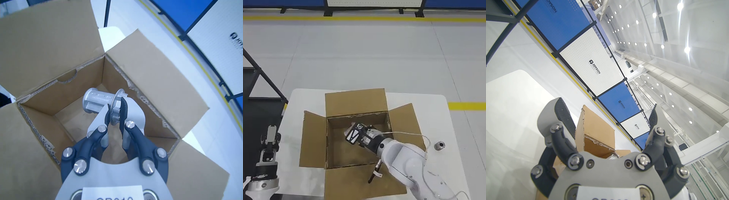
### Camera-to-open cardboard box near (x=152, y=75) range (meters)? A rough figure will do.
0.25

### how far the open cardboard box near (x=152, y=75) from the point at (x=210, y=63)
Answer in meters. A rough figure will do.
2.25

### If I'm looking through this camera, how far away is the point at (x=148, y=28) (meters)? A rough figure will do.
1.62

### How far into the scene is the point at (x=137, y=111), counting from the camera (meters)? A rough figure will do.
0.11

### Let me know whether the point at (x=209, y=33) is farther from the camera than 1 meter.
Yes.

